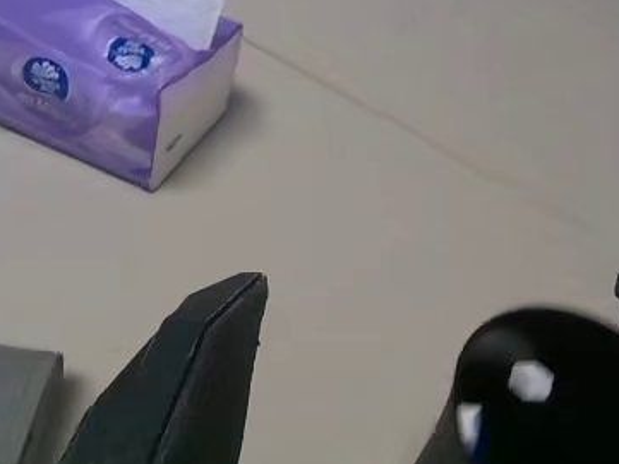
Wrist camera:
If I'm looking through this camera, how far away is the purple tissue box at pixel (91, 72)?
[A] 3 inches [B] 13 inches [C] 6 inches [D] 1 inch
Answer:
[B]
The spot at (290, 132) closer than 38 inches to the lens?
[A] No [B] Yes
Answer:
[B]
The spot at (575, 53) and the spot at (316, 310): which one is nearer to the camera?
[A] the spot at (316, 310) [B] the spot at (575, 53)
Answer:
[A]
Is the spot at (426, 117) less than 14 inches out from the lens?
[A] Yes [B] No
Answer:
[B]
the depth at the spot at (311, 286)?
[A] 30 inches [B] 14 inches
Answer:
[B]
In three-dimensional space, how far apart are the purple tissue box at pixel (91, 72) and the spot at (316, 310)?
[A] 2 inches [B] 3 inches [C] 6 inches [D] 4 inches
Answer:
[C]
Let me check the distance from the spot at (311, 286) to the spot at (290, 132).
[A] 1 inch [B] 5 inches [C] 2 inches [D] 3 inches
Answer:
[B]
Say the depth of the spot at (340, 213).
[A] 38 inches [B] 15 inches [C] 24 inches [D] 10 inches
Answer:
[B]
